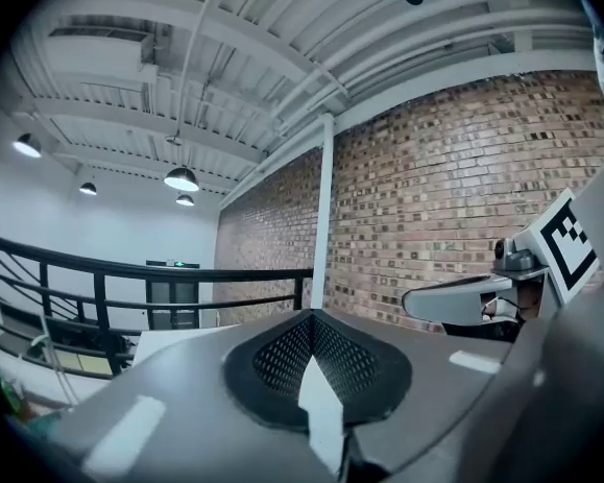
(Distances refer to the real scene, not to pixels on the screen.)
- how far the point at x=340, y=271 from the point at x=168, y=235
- 584.5cm.
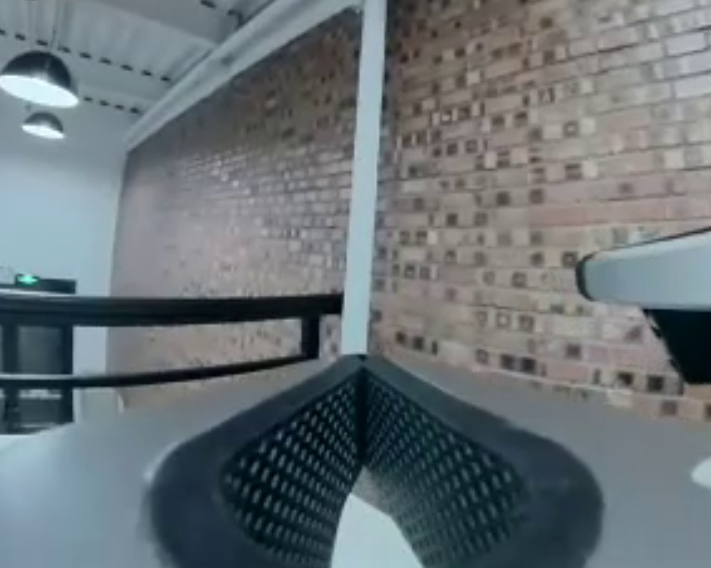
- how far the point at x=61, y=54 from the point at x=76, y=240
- 282.1cm.
